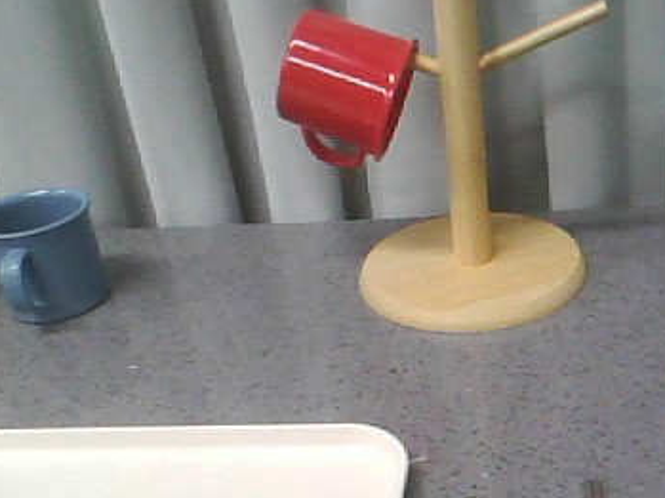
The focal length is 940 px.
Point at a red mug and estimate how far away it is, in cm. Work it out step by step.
Position in the image: (345, 71)
Edge pixels: (280, 73), (400, 110)
Span in the image = sqrt((400 - 280)**2 + (110 - 73)**2) = 126 px
True span ~ 7.1 cm
Depth = focal length * true span / span in the image = 940 * 7.1 / 126 = 53.0 cm
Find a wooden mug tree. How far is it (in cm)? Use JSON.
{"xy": [477, 269], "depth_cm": 60.2}
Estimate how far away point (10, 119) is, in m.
0.71
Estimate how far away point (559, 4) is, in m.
0.62
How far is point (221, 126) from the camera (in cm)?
71.9
